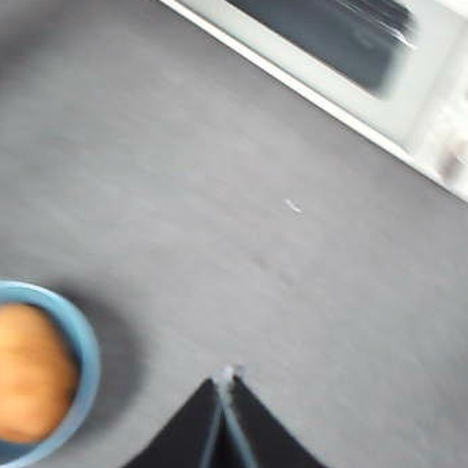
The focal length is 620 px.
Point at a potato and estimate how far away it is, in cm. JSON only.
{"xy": [19, 370], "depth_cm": 38.2}
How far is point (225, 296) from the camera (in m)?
0.464
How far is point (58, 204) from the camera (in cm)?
48.8
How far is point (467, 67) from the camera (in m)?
0.358
